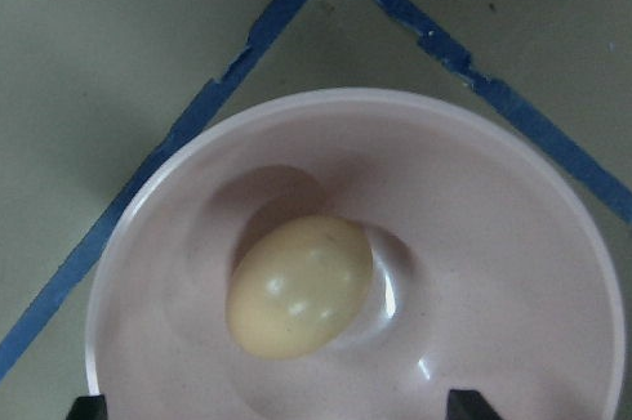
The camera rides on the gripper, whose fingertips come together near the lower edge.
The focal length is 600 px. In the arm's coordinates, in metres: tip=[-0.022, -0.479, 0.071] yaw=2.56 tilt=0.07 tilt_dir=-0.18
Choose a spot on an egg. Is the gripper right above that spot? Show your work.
Egg: at (298, 287)
Spot straight below the gripper: (272, 356)
Offset right in the picture ≈ 0.008 m
Offset up in the picture ≈ 0.024 m
Picture right, in the arm's axes = (cos(yaw), sin(yaw)) = (cos(2.56), sin(2.56)) = (-0.836, 0.549)
Picture up, in the arm's axes = (-sin(yaw), cos(yaw)) = (-0.549, -0.836)
Move = offset right × picture right + offset up × picture up = 0.008 × (-0.836, 0.549) + 0.024 × (-0.549, -0.836) = (-0.020, -0.016) m
Goal = tip + move = (-0.022, -0.479) + (-0.020, -0.016) = (-0.042, -0.495) m
Length of the move = √((-0.020)² + (-0.016)²) = 0.026 m
Lined up (within 0.02 m)? 0.026 ≥ 0.02, so no
